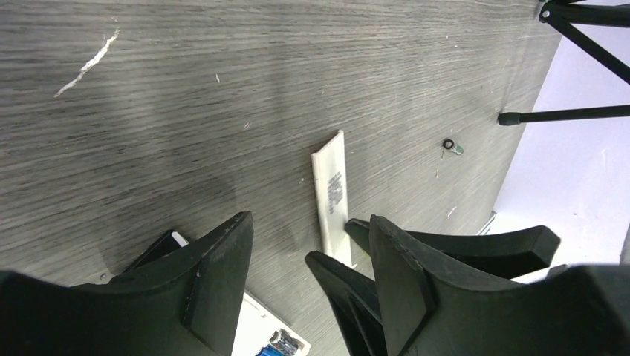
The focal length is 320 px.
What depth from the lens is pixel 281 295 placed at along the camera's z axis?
21.7 cm

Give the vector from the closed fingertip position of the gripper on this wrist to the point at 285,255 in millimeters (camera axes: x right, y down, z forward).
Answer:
(-15, 30, 53)

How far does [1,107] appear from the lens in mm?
84

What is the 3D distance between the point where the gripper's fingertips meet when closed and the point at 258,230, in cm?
3.9

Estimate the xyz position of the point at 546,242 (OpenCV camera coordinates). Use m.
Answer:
(0.107, 0.029, 0.147)

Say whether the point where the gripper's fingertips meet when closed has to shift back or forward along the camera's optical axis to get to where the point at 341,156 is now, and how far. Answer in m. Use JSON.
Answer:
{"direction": "forward", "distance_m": 0.052}

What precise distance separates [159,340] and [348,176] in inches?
6.60

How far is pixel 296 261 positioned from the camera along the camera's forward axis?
213 mm

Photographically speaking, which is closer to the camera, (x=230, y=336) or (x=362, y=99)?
(x=230, y=336)

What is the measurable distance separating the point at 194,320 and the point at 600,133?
2.349ft

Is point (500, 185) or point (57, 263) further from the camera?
point (500, 185)

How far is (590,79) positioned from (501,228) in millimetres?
348

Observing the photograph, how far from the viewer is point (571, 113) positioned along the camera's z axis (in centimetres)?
38.0

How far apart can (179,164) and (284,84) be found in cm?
5.9

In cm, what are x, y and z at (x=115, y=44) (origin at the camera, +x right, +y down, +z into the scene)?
(-6.0, -4.1, 9.6)

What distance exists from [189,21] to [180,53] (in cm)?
1.1

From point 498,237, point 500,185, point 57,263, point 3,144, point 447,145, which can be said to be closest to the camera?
point 3,144

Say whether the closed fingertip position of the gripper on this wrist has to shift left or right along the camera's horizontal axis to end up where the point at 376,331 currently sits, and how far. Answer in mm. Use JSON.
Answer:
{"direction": "right", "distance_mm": 36}

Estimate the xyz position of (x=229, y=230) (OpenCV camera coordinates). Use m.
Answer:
(-0.031, 0.019, 0.117)

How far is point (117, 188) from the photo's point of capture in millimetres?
113

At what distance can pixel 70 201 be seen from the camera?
0.339 ft

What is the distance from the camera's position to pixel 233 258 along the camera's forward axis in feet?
0.380

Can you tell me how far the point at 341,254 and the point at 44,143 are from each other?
19.9 cm

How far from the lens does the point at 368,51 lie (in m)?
0.183

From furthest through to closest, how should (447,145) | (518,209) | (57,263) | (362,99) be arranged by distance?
(518,209), (447,145), (362,99), (57,263)

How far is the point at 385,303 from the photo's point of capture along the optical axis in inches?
4.46

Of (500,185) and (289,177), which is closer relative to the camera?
(289,177)
